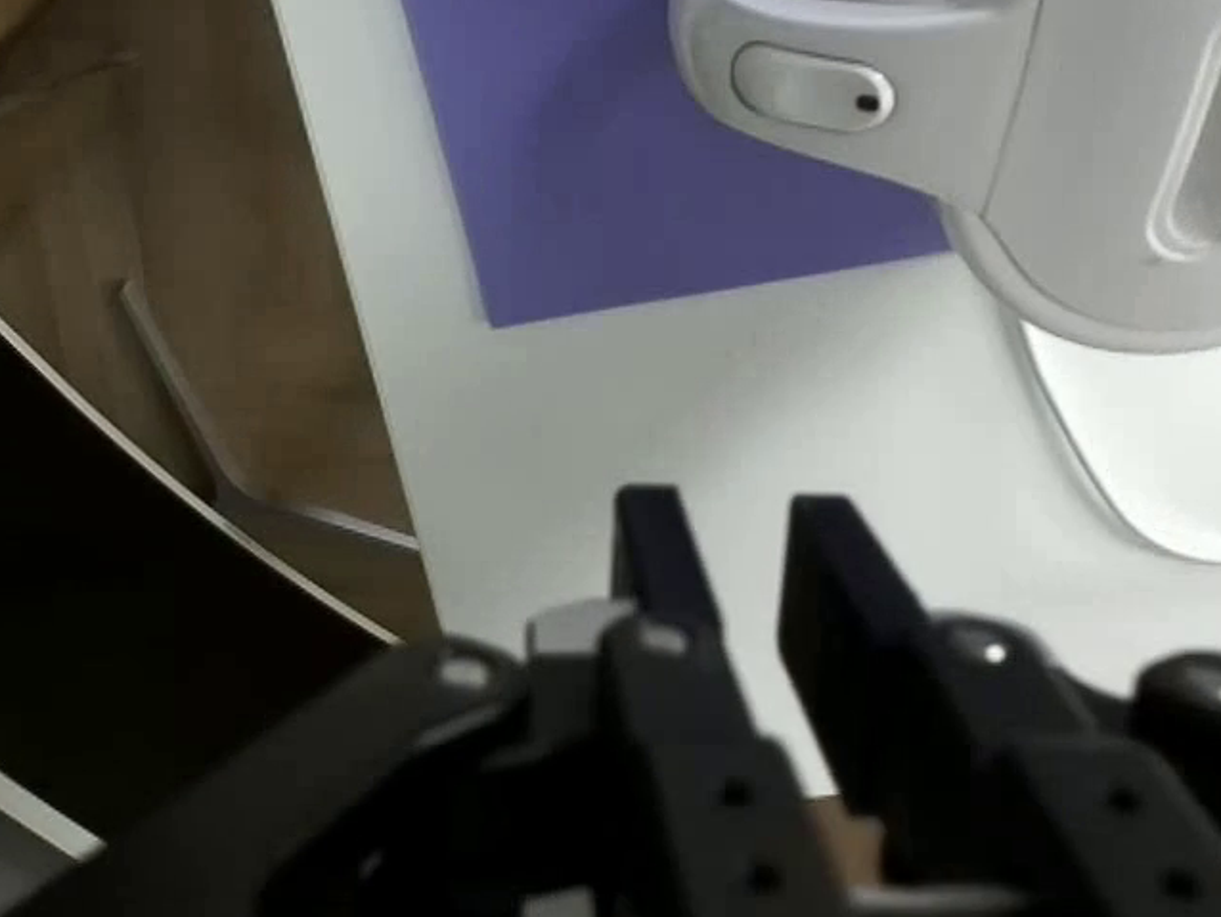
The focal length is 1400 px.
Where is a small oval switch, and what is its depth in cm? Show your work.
Position in the image: (810, 89)
Edges: (732, 75), (893, 107)
Size in the image = sqrt((893 - 732)**2 + (107 - 75)**2) = 164 px
True size ~ 3.8 cm
Distance from the camera = focal length * true size / size in the image = 1400 * 3.8 / 164 = 32.4 cm
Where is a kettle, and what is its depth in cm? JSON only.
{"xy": [1095, 148], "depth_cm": 31.5}
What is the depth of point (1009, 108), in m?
0.313
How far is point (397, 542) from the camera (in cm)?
151.9
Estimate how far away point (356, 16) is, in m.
0.492
